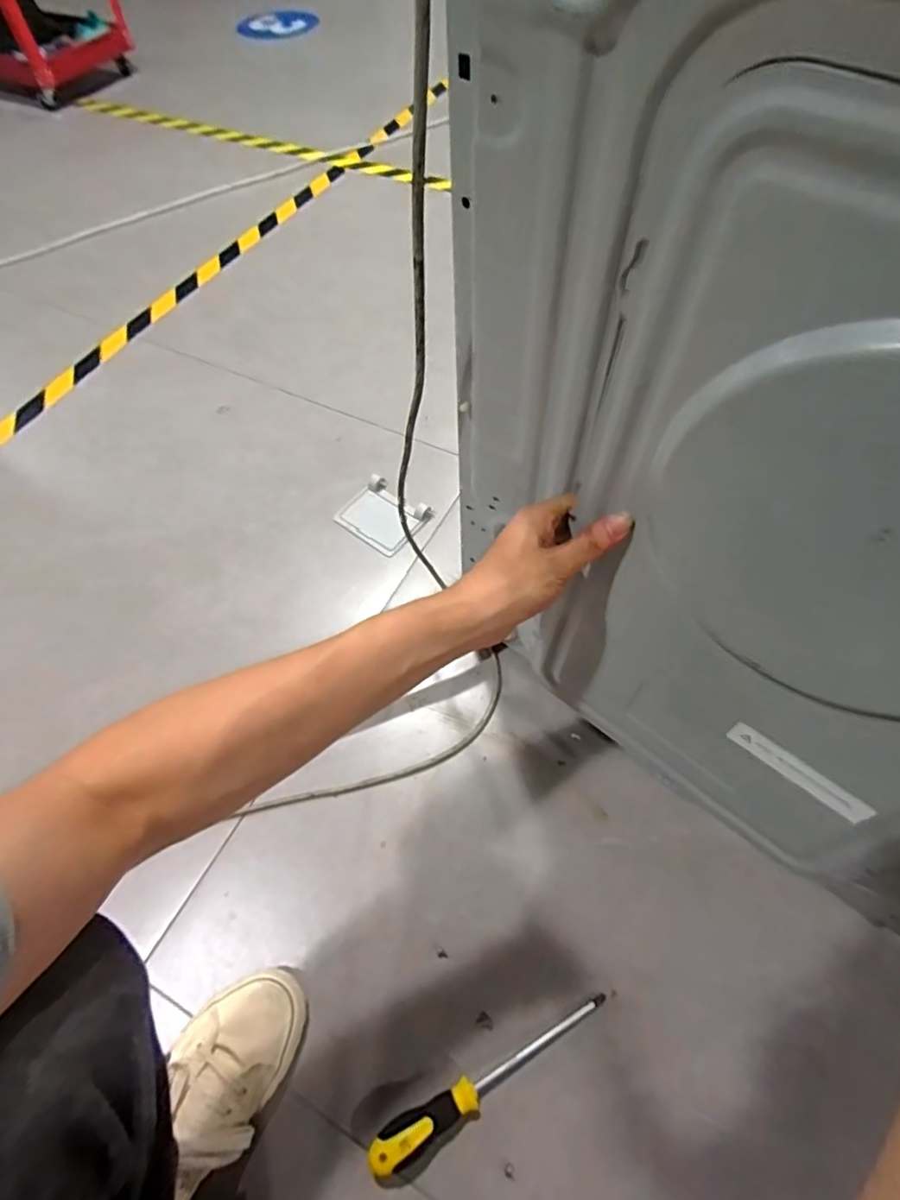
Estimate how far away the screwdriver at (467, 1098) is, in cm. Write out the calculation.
Edge pixels: (368, 1167), (600, 994)
Real size across the view ≈ 27.0 cm
Size in the image = √((600 - 368)² + (1167 - 994)²) = 289 px
Focal length ≈ 580 px
Depth = focal length · real size / size in the image = 580 · 27.0 / 289 = 54.2 cm
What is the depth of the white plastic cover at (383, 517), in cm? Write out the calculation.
Edge pixels: (334, 520), (433, 512)
Real size across the view ≈ 15.5 cm
Size in the image = √((433 - 334)² + (520 - 512)²) = 99 px
Depth = focal length · real size / size in the image = 580 · 15.5 / 99 = 90.8 cm
